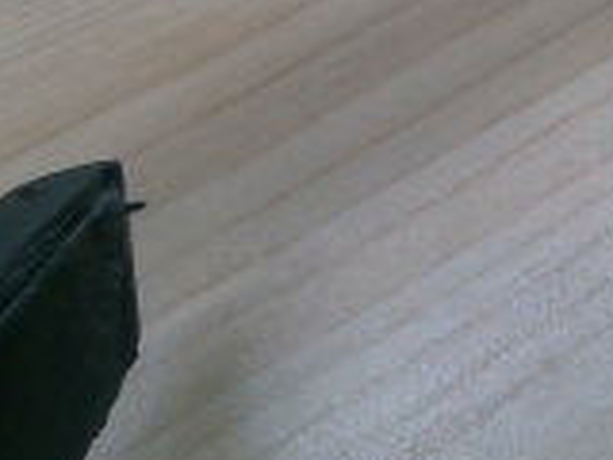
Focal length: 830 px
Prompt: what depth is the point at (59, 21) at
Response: around 15.0 centimeters

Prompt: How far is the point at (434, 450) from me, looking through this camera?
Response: around 11.0 centimeters

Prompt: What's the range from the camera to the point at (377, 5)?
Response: around 14.3 centimeters

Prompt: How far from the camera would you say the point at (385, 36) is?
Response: around 14.0 centimeters

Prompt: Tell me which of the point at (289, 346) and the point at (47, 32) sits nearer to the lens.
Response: the point at (289, 346)

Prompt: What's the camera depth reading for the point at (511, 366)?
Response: around 11.4 centimeters

